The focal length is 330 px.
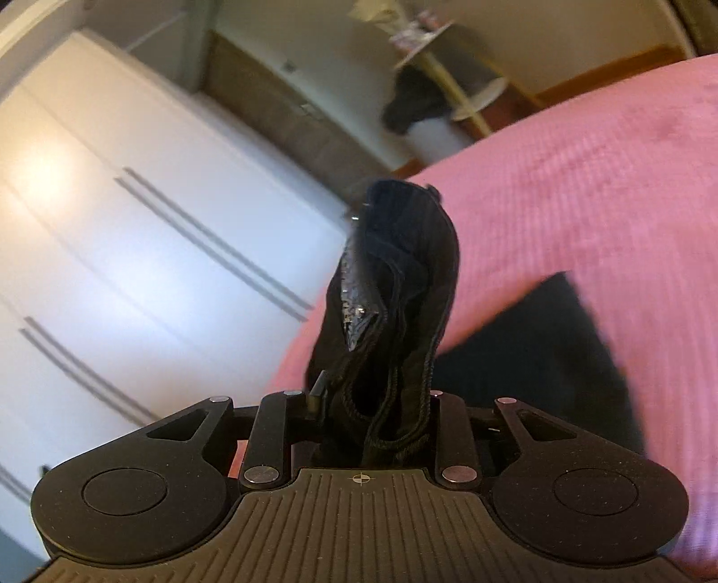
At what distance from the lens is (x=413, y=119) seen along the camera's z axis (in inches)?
71.74

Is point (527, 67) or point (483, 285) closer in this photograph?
point (483, 285)

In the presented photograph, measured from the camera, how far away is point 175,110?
1.245 m

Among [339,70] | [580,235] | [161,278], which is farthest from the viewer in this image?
[339,70]

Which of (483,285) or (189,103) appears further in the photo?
(189,103)

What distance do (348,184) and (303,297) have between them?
2.038 meters

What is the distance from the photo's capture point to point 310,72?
214.2cm

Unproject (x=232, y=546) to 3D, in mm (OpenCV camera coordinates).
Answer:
(-22, 41, 42)

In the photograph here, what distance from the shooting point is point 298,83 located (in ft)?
7.479

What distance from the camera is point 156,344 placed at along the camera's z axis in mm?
1223

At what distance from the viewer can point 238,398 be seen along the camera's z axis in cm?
138.8

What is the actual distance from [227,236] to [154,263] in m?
0.360

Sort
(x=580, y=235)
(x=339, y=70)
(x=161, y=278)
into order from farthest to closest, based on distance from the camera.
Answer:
(x=339, y=70) → (x=161, y=278) → (x=580, y=235)

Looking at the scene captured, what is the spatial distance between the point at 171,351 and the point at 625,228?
150.0 cm

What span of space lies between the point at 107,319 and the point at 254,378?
724 millimetres

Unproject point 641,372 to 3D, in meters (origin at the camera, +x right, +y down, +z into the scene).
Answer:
(0.197, 0.048, 0.175)

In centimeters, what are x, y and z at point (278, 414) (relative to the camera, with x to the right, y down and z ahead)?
(-2.3, 2.9, 8.4)

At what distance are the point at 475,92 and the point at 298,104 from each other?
1599mm

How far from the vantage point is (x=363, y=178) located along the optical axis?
3.084 m

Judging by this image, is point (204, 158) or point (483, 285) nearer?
point (483, 285)

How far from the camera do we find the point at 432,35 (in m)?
1.246

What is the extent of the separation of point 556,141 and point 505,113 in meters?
1.574

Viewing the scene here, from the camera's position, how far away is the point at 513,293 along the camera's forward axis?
12.61 inches
